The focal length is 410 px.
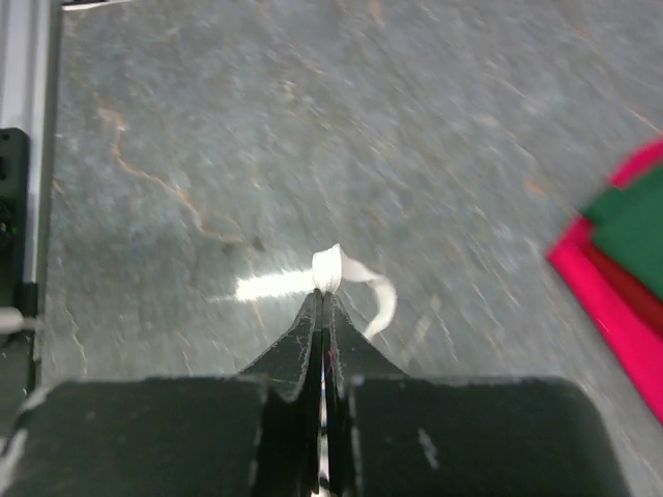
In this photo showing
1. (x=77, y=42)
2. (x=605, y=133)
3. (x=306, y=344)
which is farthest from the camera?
(x=77, y=42)

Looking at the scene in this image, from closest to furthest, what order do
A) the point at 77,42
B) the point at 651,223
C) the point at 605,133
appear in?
1. the point at 651,223
2. the point at 605,133
3. the point at 77,42

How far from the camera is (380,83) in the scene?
0.393m

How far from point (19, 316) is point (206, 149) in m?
0.212

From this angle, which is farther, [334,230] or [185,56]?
[185,56]

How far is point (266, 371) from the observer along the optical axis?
81 millimetres

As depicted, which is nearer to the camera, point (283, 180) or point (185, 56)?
point (283, 180)

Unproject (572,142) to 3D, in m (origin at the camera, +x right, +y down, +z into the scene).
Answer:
(0.227, -0.100, 0.375)

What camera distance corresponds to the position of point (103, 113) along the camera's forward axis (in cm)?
38.8

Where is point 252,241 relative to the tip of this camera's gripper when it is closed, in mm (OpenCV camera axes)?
(-66, -28, 205)

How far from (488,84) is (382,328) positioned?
25.8cm

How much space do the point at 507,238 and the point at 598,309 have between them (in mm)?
89

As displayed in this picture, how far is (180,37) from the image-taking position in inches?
16.07

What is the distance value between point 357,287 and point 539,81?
10.67 inches

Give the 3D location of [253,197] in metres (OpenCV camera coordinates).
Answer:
(-0.069, -0.047, 0.364)

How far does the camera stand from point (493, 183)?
365mm

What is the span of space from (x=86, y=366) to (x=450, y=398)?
14.65 inches

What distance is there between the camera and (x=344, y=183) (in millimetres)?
367

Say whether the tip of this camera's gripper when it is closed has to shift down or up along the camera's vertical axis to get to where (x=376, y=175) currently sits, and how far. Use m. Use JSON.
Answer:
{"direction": "up", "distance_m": 0.088}

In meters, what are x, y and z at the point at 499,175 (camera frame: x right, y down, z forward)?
(0.155, -0.067, 0.367)

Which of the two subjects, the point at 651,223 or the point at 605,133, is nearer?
the point at 651,223

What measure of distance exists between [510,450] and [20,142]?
1.531 feet

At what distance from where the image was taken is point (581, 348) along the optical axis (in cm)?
32.9

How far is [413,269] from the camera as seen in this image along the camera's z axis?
13.64 inches

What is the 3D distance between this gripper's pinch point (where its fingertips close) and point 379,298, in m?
0.197

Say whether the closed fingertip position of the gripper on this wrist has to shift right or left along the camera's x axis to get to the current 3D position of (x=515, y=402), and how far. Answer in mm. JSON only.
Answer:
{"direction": "right", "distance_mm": 17}

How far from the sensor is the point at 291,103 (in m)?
0.388
